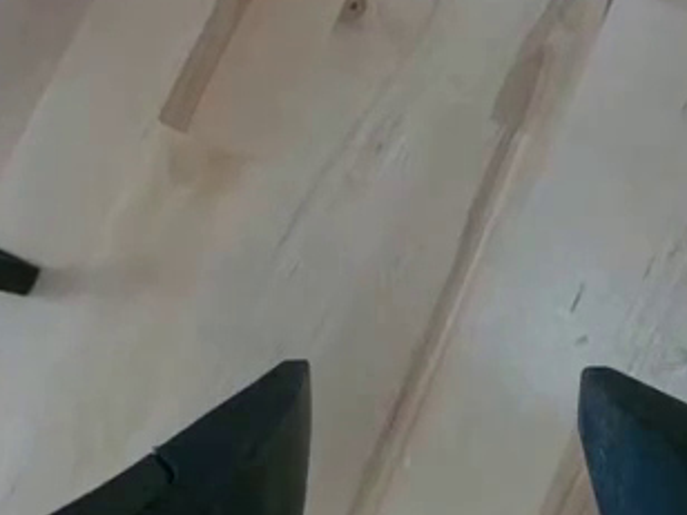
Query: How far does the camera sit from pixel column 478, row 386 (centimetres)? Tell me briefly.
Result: 23.5 cm.
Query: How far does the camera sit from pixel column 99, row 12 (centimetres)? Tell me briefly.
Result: 27.1 cm.
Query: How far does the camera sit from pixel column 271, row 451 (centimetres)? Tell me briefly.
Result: 8.2 cm.
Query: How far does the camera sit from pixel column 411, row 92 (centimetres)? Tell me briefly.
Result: 25.3 cm.
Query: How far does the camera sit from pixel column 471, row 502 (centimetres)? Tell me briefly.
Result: 22.9 cm.
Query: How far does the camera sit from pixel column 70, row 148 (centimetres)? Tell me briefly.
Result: 26.4 cm.
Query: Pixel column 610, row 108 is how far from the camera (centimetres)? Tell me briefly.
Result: About 24.4 cm.
